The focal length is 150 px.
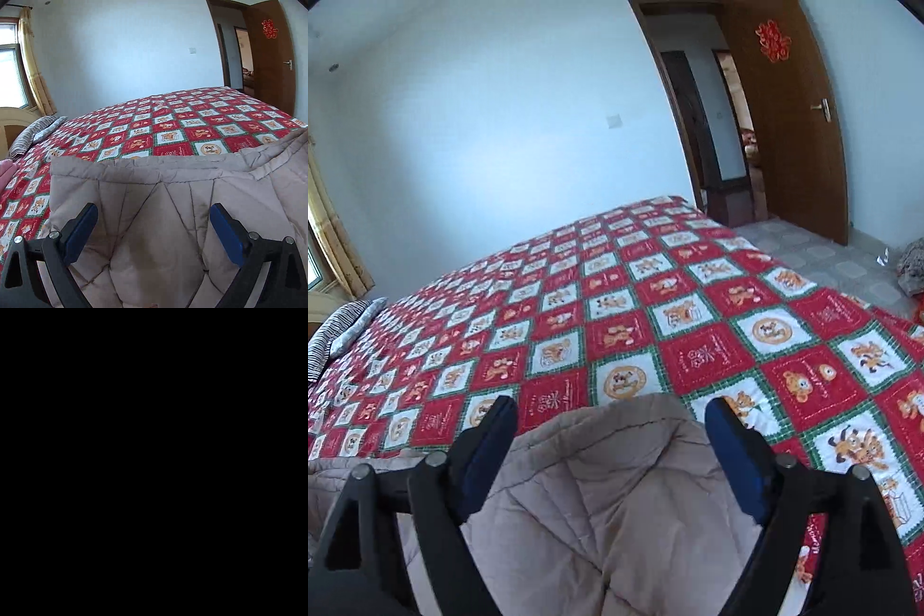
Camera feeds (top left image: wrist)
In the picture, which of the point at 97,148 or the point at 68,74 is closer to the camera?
the point at 97,148

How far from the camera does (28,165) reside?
56.4 centimetres

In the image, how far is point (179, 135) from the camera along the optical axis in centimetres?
42.5

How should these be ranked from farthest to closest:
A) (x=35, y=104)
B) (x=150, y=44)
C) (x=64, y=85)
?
1. (x=64, y=85)
2. (x=150, y=44)
3. (x=35, y=104)

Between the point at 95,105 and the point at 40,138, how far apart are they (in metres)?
1.27

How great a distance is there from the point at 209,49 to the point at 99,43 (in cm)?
156.0

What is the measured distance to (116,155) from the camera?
41.8 centimetres

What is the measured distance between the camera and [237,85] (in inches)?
128.46

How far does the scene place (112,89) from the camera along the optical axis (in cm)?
188.9

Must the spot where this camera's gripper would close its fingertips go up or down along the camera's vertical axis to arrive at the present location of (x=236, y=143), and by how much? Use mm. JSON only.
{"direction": "up", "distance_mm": 74}

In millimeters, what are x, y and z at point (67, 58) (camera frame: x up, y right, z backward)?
(1440, -1267, -1540)

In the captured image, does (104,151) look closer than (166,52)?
Yes

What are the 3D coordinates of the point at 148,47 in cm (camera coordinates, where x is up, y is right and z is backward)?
(147.0, -7.0, -161.1)

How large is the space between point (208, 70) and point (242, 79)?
91.39 inches

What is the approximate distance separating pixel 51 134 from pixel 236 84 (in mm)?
4261

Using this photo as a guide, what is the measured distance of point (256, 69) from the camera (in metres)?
1.77

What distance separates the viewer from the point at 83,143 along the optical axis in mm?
561

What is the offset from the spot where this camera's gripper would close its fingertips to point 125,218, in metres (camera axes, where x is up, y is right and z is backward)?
(-0.026, -0.029, -0.014)

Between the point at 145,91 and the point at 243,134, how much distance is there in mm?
1813

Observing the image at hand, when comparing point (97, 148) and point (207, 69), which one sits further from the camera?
point (207, 69)

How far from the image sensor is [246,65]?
9.578 ft

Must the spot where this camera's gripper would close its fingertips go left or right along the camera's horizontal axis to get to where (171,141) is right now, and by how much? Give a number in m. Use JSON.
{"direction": "right", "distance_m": 0.050}

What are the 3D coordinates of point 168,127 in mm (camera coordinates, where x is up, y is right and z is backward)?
(93, 48, -500)

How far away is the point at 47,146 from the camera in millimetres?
737

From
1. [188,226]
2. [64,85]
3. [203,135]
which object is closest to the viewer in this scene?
[188,226]

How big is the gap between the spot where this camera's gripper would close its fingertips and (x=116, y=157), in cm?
30.6

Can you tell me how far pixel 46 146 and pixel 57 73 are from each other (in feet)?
5.62
